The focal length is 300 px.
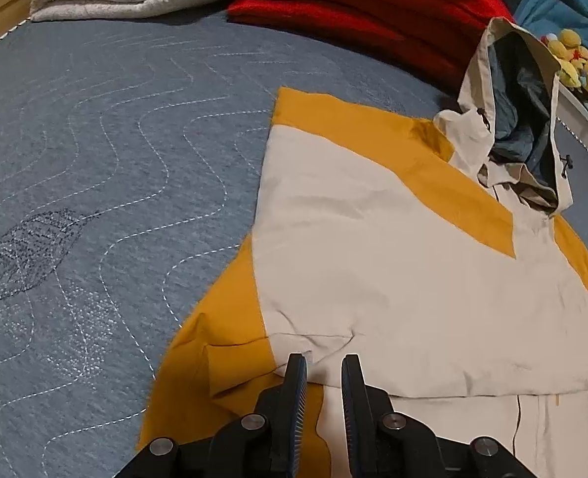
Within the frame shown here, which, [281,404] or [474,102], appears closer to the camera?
[281,404]

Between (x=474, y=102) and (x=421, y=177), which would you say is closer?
(x=421, y=177)

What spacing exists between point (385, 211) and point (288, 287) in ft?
0.350

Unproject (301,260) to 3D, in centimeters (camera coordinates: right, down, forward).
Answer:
(0.4, 1.3, 18.9)

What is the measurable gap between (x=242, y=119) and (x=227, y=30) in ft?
0.852

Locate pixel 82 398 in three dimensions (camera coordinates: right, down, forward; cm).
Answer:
(-13.7, 9.2, 13.8)

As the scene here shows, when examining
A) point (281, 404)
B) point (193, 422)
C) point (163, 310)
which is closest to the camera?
point (281, 404)

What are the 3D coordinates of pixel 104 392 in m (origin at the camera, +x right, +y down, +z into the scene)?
(-0.121, 0.088, 0.145)

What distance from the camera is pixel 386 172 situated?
0.250 meters

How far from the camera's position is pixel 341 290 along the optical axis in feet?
0.620

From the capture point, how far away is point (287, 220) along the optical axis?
20.3 centimetres

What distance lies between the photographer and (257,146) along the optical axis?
274 millimetres

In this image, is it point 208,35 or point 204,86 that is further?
point 208,35

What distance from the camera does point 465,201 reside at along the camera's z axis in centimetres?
26.9

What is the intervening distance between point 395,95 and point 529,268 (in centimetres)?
30.7

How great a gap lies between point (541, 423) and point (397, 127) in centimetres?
35.9

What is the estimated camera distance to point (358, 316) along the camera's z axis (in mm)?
185

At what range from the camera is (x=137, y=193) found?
0.222m

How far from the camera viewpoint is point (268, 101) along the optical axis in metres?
0.319

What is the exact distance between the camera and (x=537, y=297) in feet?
0.843

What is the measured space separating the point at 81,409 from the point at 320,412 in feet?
0.497

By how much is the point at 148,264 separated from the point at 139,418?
0.335 ft

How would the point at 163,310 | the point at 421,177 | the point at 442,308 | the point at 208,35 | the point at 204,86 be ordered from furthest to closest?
the point at 208,35 > the point at 204,86 > the point at 421,177 > the point at 442,308 > the point at 163,310
